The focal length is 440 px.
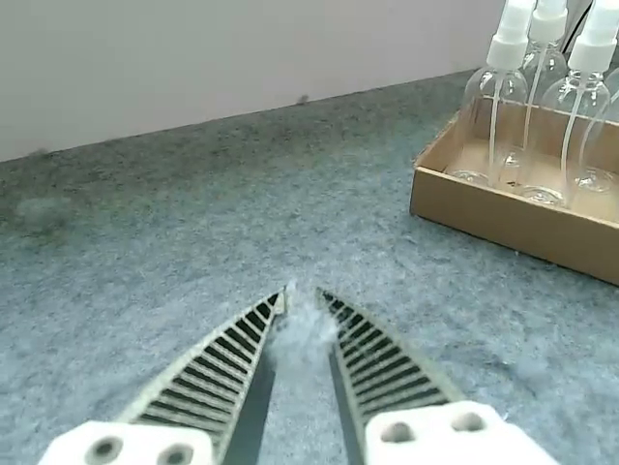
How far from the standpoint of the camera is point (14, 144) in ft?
1.301

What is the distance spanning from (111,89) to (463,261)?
341mm

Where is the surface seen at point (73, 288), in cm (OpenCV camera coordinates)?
(-15.1, 3.6, 27.9)

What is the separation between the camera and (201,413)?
0.086 m

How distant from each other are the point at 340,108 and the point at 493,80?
20.6cm

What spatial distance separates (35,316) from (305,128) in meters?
0.286

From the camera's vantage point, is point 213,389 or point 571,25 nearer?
point 213,389

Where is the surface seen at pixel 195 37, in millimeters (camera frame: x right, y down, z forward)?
(-105, -179, 406)

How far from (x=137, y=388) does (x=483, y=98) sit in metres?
0.282

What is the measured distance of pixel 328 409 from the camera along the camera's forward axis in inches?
8.47

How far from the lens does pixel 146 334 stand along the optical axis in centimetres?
25.1

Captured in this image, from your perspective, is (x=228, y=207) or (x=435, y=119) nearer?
(x=228, y=207)

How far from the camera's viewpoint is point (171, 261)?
29.7cm

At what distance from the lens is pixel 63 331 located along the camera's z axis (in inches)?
9.94

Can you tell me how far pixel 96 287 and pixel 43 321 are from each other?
3.4 cm

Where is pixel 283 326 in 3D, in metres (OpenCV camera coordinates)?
(-0.007, 0.025, 0.115)

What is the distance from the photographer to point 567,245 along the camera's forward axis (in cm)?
27.6

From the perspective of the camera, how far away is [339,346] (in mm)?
108

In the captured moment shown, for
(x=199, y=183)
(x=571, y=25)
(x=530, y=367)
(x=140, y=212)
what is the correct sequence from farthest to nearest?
1. (x=571, y=25)
2. (x=199, y=183)
3. (x=140, y=212)
4. (x=530, y=367)

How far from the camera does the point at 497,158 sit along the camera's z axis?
35.4cm

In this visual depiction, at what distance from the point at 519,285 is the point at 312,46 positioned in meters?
0.316

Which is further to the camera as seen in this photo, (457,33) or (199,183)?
(457,33)

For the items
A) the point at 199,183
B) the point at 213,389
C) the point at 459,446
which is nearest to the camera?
the point at 459,446
